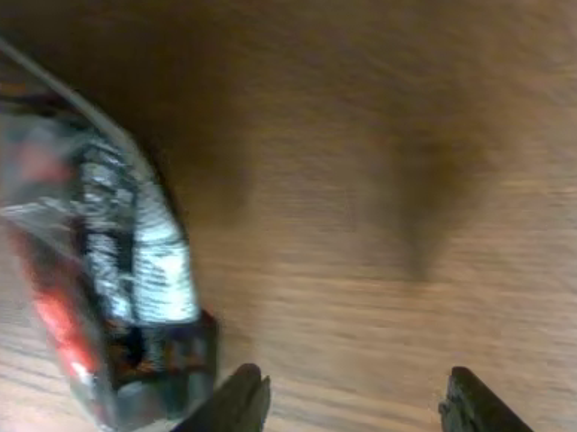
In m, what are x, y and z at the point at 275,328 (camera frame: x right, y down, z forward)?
(-0.003, 0.032, 0.138)

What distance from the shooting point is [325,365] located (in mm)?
136

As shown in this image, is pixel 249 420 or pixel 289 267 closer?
pixel 249 420

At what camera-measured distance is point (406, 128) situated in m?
0.09

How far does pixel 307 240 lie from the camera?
0.12 metres

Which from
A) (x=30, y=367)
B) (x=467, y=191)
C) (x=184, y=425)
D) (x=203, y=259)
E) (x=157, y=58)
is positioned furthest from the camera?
(x=30, y=367)

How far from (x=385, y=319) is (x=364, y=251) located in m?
0.02

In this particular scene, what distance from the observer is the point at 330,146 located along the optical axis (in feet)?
0.34

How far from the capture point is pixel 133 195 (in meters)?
0.13

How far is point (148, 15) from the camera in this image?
0.11 metres

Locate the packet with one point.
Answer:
(103, 280)

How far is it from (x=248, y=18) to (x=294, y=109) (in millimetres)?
20

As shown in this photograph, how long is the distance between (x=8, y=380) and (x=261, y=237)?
0.18 m

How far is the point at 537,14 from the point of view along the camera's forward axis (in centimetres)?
7.4

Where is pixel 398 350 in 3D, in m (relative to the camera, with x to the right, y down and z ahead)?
(0.028, 0.034, 0.120)

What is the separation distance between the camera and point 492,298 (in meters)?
0.10

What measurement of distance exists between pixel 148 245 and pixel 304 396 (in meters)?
0.06

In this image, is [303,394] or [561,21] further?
[303,394]
